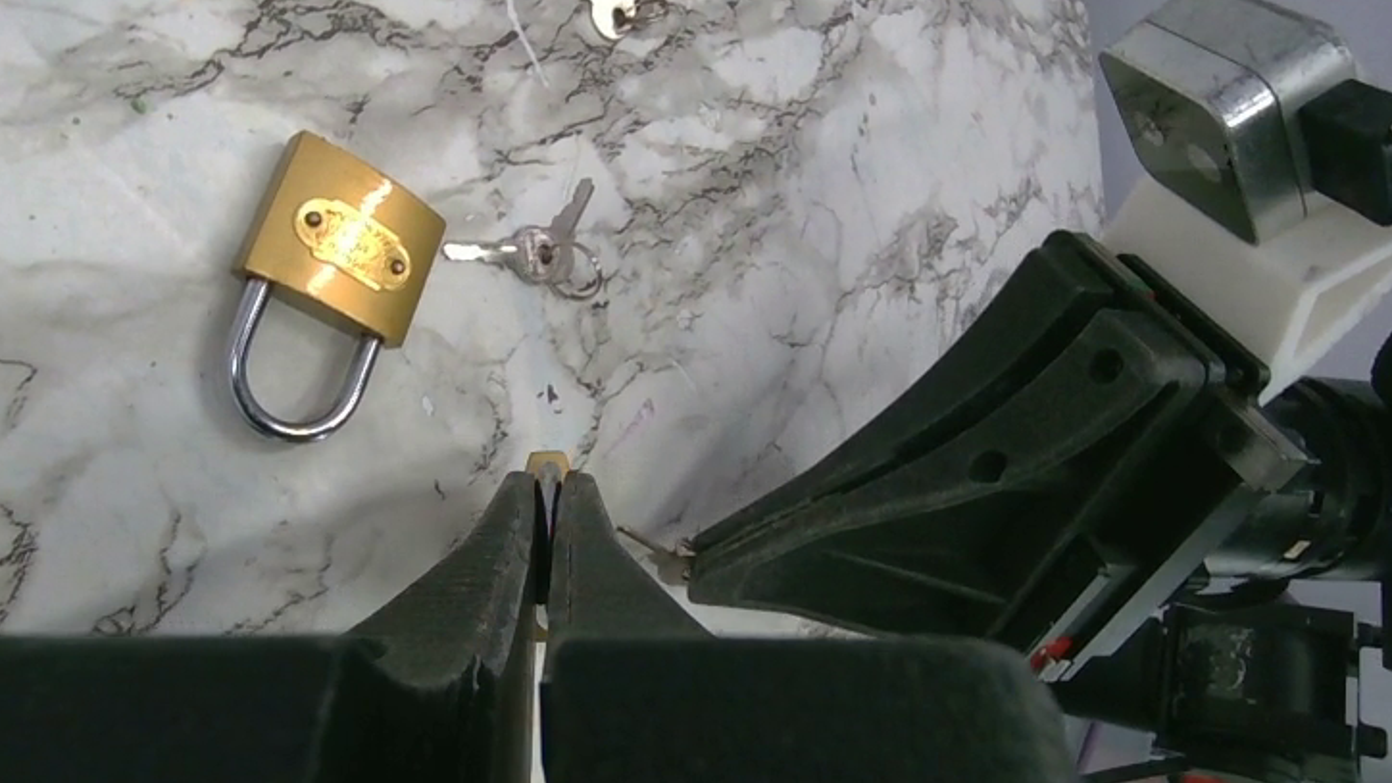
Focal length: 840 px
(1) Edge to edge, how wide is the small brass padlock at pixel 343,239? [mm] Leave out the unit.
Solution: 35
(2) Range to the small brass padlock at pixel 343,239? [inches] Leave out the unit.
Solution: 6.5
